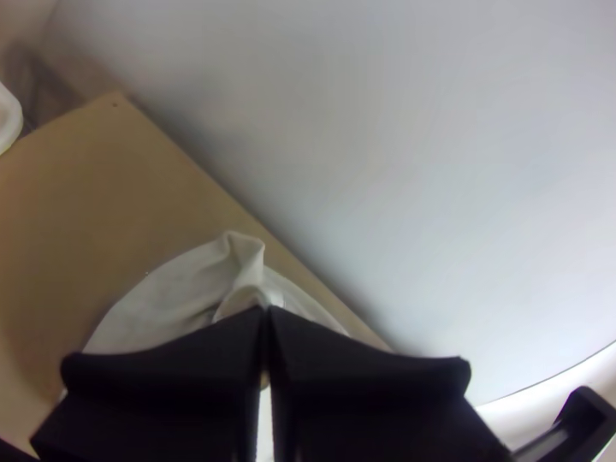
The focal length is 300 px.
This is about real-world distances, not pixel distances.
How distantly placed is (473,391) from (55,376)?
1.213 m

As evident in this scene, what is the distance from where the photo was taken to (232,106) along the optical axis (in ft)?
1.453

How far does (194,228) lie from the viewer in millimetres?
325

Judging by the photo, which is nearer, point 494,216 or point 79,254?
point 79,254

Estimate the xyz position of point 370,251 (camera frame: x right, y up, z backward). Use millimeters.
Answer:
(123, -41, -573)

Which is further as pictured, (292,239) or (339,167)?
(292,239)

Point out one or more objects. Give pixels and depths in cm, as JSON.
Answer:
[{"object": "shirt", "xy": [164, 299], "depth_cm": 25.5}]

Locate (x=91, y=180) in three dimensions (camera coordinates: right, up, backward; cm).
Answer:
(-22.0, 5.4, -24.1)

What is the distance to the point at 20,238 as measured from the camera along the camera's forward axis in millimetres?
161

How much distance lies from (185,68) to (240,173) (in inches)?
8.50

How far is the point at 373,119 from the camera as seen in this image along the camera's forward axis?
1.382 feet

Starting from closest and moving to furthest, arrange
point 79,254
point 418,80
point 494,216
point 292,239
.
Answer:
point 79,254 < point 418,80 < point 494,216 < point 292,239

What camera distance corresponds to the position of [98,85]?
0.433m

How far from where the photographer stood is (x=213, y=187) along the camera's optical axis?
1.244ft

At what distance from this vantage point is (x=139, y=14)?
347 mm

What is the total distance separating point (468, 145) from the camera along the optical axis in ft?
1.345

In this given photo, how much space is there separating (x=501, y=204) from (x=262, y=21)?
1.633 feet

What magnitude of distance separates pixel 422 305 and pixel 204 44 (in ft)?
2.238
